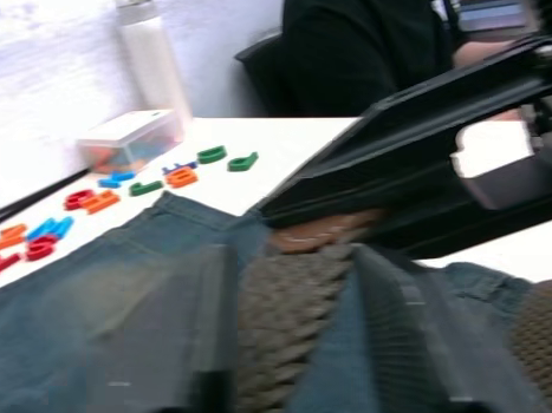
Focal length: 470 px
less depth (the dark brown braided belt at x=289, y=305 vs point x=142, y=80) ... The dark brown braided belt at x=289, y=305
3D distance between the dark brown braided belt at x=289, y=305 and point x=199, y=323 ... 3.0 centimetres
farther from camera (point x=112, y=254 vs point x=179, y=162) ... Point x=179, y=162
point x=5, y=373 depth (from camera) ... 31.4 centimetres
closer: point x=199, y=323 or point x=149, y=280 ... Point x=199, y=323
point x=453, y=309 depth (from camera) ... 7.0 centimetres
